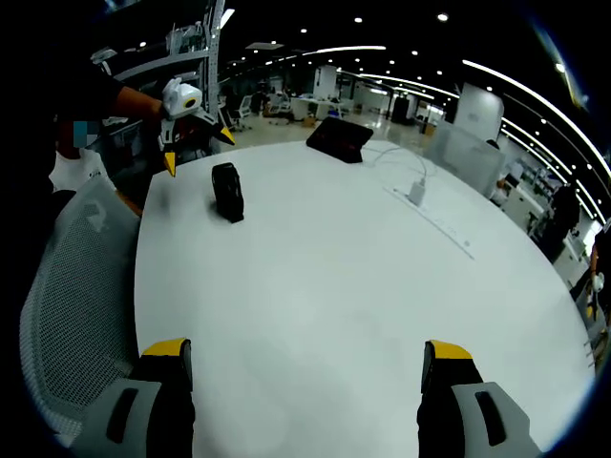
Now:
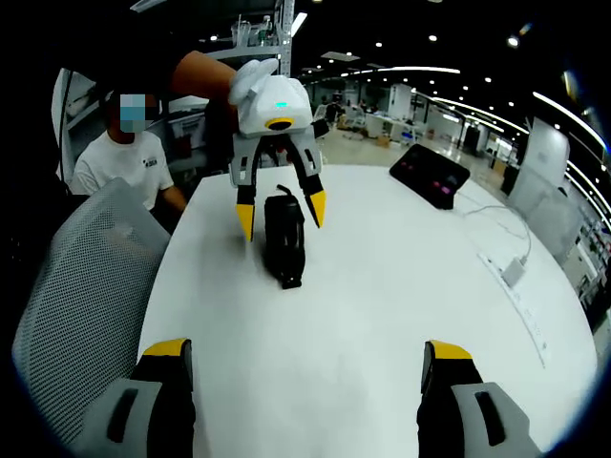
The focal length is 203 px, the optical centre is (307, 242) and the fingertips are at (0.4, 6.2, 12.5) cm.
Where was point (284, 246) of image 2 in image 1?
[228, 191]
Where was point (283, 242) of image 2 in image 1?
[227, 189]
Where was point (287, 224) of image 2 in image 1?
[229, 178]
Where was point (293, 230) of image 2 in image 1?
[233, 181]
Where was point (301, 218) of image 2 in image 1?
[236, 174]
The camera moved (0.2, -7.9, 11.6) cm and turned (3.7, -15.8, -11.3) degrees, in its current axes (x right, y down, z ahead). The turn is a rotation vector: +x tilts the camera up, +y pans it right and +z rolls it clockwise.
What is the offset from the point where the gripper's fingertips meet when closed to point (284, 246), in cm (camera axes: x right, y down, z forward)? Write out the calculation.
In image 1: (228, 191)
Lens distortion: too large to triangulate
Depth by eye ≈ 23.4 cm
Right of the camera = (x - centre x) · depth / focal length = (284 - 307) · 23.4 / 203 = -2.7 cm
Down from the camera = (y - centre y) · depth / focal length = (246 - 242) · 23.4 / 203 = 0.5 cm
Offset = (right, down, depth) - fingertips = (-2.7, 0.5, 23.4) - (0.4, 6.2, 12.5) = (-3.1, -5.7, 10.9) cm
Between the fingers? no
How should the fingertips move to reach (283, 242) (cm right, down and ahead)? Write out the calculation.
In image 1: (227, 189)
Lens distortion: too large to triangulate
Depth by eye ≈ 23.3 cm
Right of the camera = (x - centre x) · depth / focal length = (283 - 307) · 23.3 / 203 = -2.8 cm
Down from the camera = (y - centre y) · depth / focal length = (242 - 242) · 23.3 / 203 = 0.0 cm
Offset = (right, down, depth) - fingertips = (-2.8, 0.0, 23.3) - (0.4, 6.2, 12.5) = (-3.2, -6.2, 10.8) cm
Between the fingers? no
